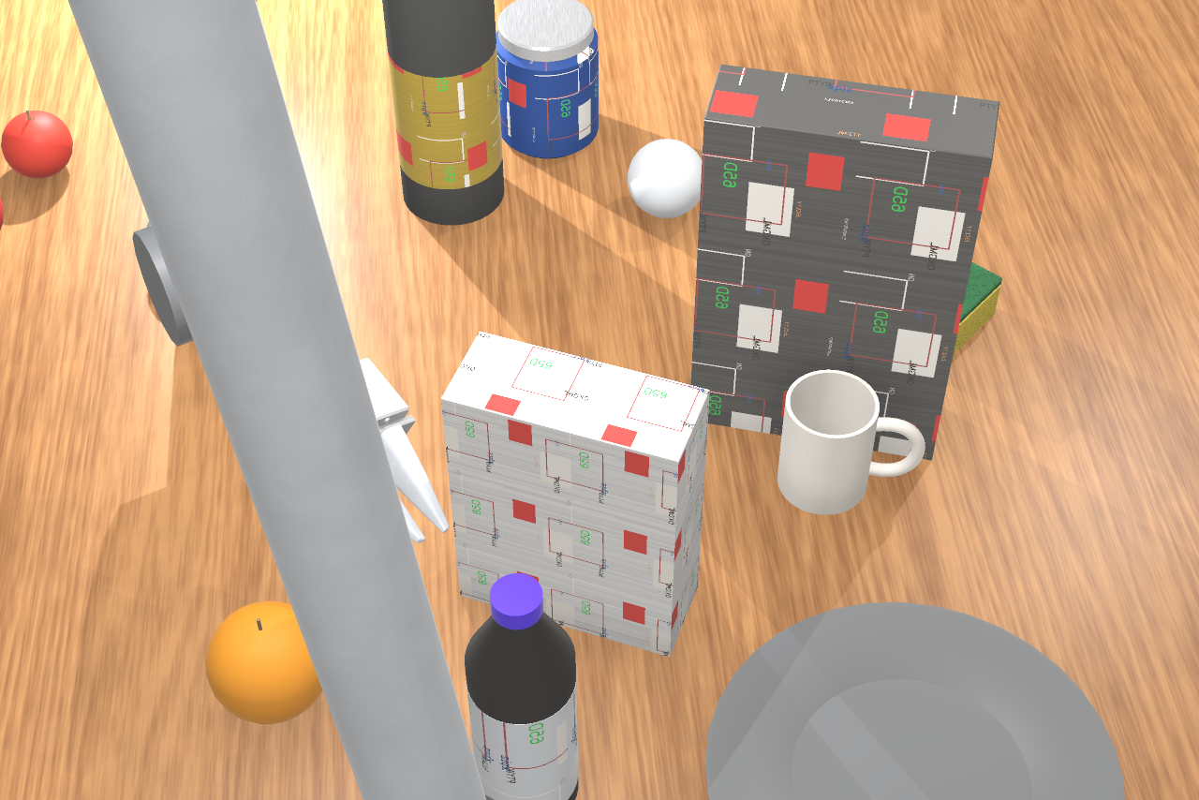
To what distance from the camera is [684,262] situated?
149.9cm

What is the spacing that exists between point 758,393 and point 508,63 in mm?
391

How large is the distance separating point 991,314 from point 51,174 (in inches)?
31.92

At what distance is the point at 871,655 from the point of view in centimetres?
121.8

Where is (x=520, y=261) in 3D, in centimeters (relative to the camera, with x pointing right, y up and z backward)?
(-6.6, 11.5, -150.0)

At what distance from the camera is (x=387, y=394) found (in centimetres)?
122.0

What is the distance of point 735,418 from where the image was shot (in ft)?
4.472

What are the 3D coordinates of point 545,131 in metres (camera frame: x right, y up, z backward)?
(-0.047, 0.234, -1.563)

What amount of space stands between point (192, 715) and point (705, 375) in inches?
17.37

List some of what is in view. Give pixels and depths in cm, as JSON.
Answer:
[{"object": "box", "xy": [835, 243], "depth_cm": 121.5}, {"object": "ball", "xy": [665, 178], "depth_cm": 148.9}]

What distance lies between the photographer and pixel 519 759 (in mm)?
1077

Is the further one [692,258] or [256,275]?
[692,258]

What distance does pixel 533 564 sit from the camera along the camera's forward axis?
1206 mm

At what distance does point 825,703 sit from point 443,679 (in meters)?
0.438

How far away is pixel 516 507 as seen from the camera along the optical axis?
1167mm

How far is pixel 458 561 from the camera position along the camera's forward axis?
4.049 ft

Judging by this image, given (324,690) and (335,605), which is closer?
(335,605)

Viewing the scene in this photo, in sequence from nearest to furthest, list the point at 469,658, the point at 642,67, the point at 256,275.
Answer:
1. the point at 256,275
2. the point at 469,658
3. the point at 642,67
